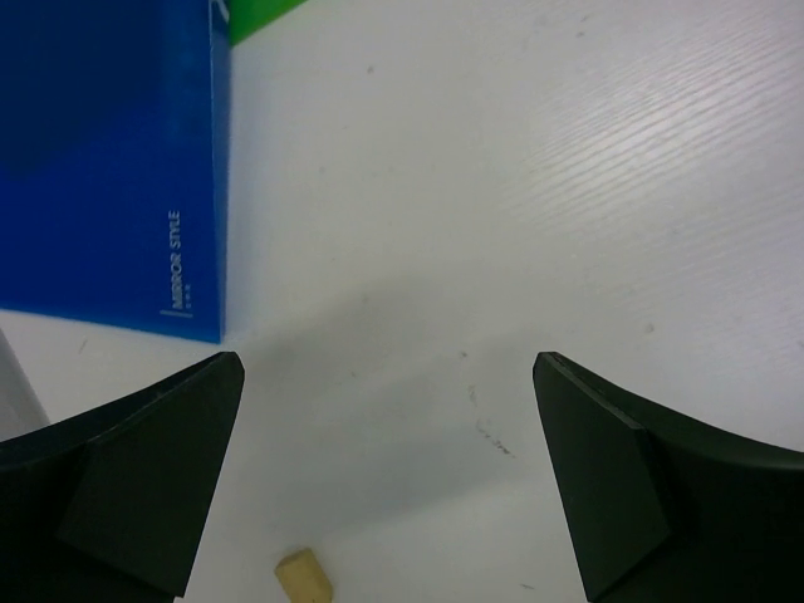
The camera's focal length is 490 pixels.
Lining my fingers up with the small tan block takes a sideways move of 52mm left.
